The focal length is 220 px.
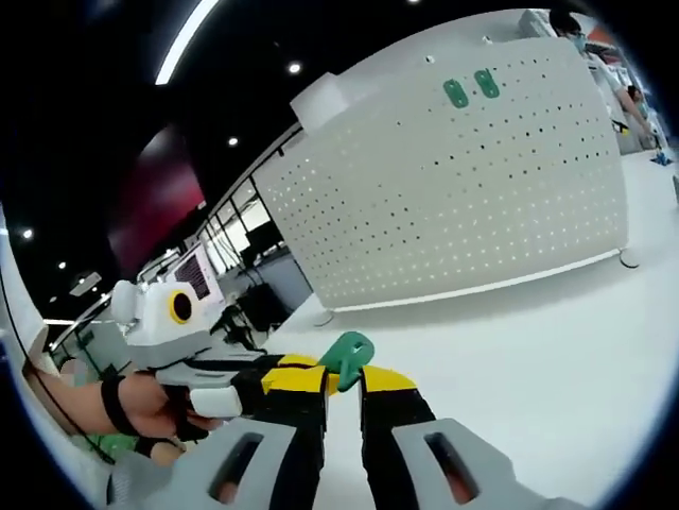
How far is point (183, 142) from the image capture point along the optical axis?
47.2 cm

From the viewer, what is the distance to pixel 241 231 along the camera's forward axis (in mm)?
5100

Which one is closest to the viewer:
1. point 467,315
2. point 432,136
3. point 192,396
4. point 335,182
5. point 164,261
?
point 192,396

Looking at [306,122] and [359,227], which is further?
[306,122]

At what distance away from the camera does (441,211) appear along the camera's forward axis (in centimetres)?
32.0

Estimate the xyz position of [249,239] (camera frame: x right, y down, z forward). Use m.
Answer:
(-1.243, -0.307, 2.809)

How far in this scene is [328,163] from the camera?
0.371 metres

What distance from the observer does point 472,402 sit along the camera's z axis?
18.2 cm

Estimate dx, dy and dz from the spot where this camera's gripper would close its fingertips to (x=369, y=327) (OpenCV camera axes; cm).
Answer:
(4.1, 7.2, 29.8)

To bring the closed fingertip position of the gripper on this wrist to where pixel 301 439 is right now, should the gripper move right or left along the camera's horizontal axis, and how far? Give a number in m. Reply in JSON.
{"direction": "left", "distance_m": 0.023}

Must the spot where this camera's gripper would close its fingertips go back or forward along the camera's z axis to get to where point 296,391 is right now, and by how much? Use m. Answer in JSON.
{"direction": "back", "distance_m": 0.053}

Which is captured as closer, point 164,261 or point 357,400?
point 357,400

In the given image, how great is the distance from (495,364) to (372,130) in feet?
1.222

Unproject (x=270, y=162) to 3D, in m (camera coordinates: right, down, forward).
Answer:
(-1.420, -1.955, 3.897)

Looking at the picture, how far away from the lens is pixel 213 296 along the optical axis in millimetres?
691

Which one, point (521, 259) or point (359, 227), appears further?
point (359, 227)

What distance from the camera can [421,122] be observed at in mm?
266

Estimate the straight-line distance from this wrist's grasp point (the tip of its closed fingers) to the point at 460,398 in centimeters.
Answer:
17.1

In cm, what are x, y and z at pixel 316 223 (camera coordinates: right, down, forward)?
(-5.3, -7.9, 45.0)

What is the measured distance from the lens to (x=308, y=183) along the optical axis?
1.350 ft

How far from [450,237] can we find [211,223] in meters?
6.363

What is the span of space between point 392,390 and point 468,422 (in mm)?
175

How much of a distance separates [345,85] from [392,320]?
3019mm

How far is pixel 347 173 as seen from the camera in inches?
14.36

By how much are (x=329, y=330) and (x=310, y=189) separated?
1.000ft

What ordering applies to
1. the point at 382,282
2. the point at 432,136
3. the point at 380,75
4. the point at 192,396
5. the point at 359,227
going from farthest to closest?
the point at 380,75 > the point at 382,282 > the point at 359,227 > the point at 432,136 > the point at 192,396
